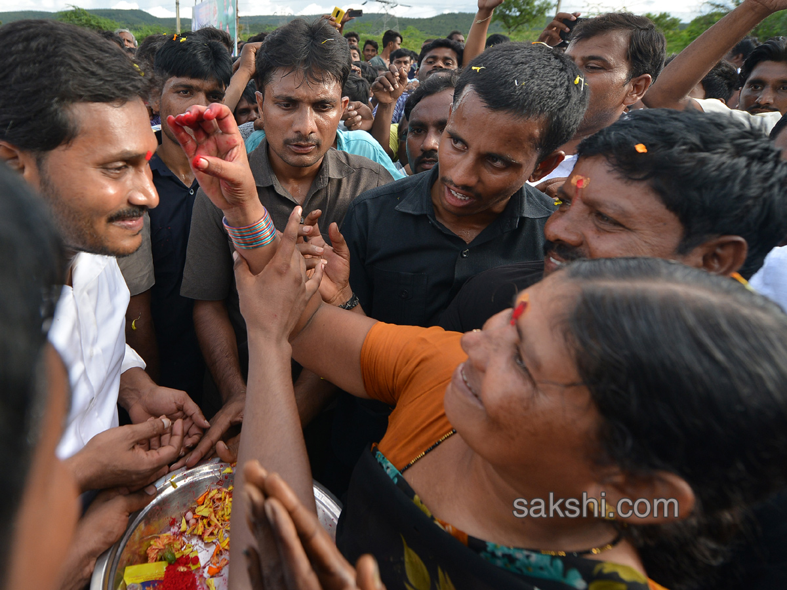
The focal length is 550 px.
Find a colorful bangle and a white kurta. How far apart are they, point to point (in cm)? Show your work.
Colorful bangle: at (252, 233), depth ≈ 66.0 cm
White kurta: at (93, 347), depth ≈ 71.0 cm
Difference in the image plane ≈ 26.2 cm
Depth difference = 71.0 - 66.0 = 5.0 cm
Distance = sqrt(difference in the image plane^2 + depth difference^2) = sqrt(26.2^2 + 5.0^2) = 26.7 cm
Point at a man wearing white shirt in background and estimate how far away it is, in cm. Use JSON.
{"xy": [606, 71], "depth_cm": 113.0}
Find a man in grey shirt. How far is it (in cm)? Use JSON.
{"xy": [279, 189], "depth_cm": 93.9}
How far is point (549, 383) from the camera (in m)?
0.407
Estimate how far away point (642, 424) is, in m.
0.377
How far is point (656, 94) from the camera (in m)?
1.161
